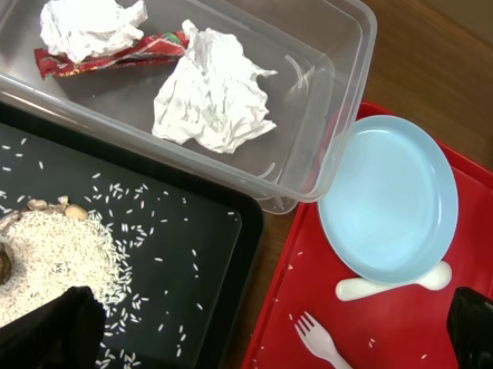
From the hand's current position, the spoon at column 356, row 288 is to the right.
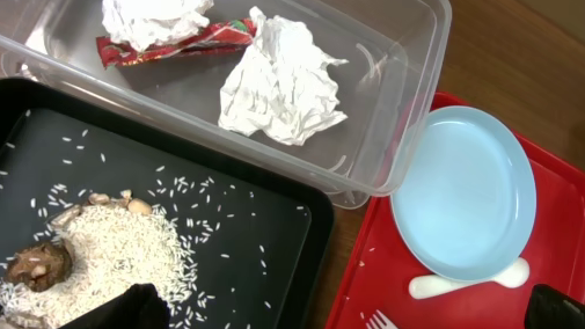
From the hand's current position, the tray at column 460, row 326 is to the right.
